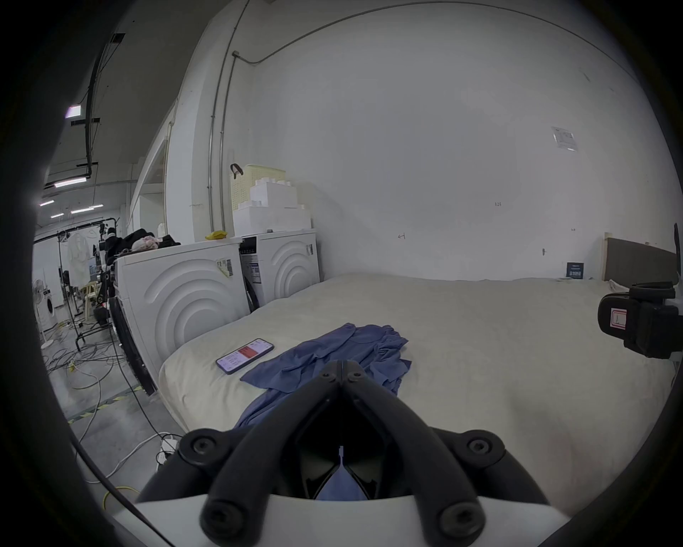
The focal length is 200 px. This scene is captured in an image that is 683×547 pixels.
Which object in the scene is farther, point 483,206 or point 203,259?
point 483,206

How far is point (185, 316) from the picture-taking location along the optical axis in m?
0.60

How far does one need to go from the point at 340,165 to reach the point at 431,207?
0.72 m

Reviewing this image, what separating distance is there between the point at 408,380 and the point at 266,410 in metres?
0.29

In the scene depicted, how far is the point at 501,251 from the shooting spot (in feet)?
3.24

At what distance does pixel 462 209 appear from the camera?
1054mm

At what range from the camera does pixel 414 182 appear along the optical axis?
115.4 centimetres

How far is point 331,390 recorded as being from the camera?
0.260ft

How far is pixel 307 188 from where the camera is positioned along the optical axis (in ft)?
4.97

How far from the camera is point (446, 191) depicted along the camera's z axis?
1.08m

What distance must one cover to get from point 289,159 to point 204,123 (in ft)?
3.12

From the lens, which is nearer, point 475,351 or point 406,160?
point 475,351

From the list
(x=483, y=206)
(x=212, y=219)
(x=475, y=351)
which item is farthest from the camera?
(x=212, y=219)

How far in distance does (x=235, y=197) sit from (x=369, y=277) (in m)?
1.10

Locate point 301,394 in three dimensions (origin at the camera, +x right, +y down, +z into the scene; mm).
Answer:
(-17, 51, 74)

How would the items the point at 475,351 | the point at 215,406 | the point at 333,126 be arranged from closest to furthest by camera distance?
the point at 215,406
the point at 475,351
the point at 333,126

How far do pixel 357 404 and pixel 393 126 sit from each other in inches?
59.78

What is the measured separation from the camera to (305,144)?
1.44m

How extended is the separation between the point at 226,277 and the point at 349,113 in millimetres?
1414

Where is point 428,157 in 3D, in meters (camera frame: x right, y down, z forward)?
(0.552, -0.743, 1.068)

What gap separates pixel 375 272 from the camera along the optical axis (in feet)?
4.63

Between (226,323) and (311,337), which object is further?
(226,323)

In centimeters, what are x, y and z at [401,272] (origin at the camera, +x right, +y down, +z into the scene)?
(40.3, -1.3, 132.3)
